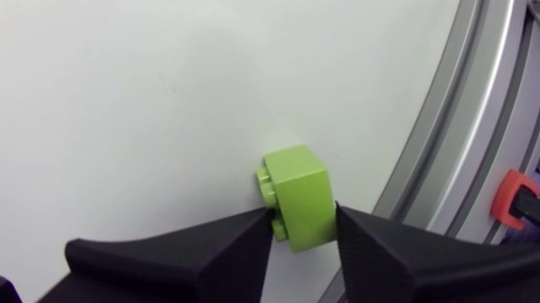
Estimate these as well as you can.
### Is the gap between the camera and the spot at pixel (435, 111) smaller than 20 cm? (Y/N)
Y

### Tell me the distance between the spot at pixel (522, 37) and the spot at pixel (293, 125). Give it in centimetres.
The vector from the spot at pixel (522, 37) to the spot at pixel (293, 125) has a length of 12.7 cm.

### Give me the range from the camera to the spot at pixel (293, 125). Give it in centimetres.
The distance between the lens and the spot at pixel (293, 125) is 12.0 cm.

